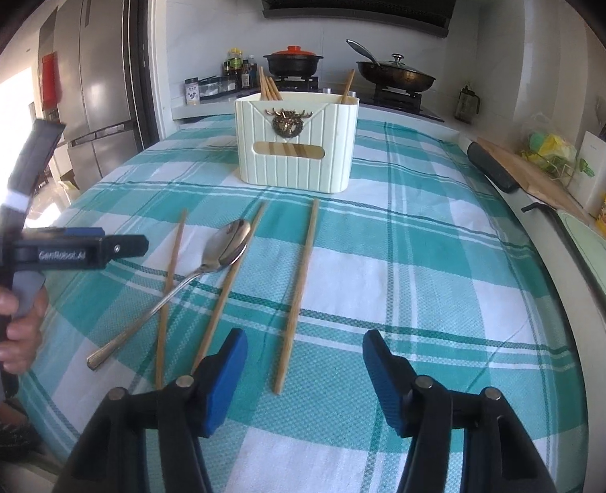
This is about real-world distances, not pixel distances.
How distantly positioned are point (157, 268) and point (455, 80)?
1.408m

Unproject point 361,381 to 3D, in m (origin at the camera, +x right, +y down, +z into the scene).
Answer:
(0.040, 0.090, 0.146)

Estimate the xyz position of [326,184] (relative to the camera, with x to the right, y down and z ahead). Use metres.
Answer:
(0.032, -0.083, 0.323)

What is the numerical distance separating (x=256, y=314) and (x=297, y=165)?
20.7 centimetres

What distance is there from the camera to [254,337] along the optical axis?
17.0 cm

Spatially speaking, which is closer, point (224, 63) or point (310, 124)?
point (310, 124)

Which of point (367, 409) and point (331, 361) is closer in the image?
point (367, 409)

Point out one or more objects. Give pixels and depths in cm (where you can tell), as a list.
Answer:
- fridge [94, 89]
- red-lidded pot [294, 59]: 76.8 cm
- cream utensil holder [295, 145]: 29.5 cm
- metal spoon [228, 245]: 22.2 cm
- cutting board [524, 170]
- wok [394, 75]: 68.3 cm

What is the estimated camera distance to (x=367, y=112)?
655mm

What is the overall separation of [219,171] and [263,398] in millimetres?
352

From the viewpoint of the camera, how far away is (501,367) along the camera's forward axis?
0.460 feet

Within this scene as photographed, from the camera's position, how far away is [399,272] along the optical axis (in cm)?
22.4

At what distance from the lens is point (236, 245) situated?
0.732 ft

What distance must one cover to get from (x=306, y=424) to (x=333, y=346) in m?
0.061

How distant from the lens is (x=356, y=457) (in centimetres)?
10.5

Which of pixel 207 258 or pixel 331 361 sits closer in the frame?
pixel 331 361

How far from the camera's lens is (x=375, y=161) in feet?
1.418

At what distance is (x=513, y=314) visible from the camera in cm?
17.9
